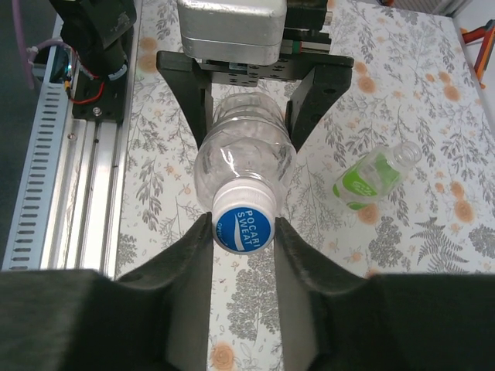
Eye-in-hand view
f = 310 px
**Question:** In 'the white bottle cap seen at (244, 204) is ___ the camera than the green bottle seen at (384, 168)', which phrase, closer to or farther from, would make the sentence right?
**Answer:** closer to

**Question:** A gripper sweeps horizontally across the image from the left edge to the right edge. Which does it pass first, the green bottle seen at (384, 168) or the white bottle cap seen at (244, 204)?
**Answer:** the white bottle cap

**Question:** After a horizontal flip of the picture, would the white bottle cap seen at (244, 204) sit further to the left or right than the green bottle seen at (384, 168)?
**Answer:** right

